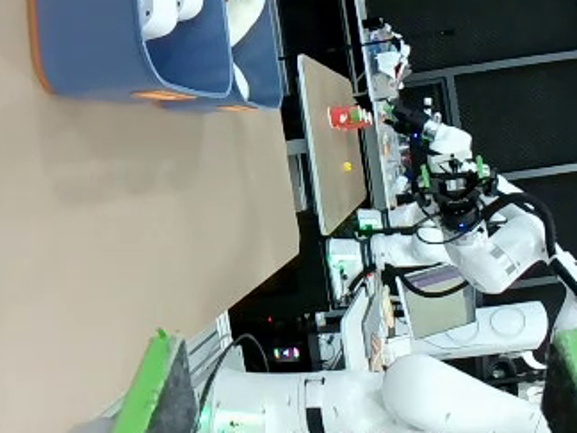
**Question:** In this picture, how far from the camera is the spot at column 385, row 25?
**Answer:** 4.45m

**Question:** Which is closer: the spot at column 257, row 237, the spot at column 308, row 38?
**Answer:** the spot at column 257, row 237

**Question:** From where this photo was taken, how far away is the spot at column 487, row 93?
**Answer:** 4.37m

**Question:** What's the depth to the spot at column 308, row 123?
**Answer:** 2.00m

**Question:** camera to the spot at column 353, row 312 distance pls
**Answer:** 2.29m

**Question:** What's the distance from my viewpoint to the spot at column 175, row 293?
**Answer:** 0.64m

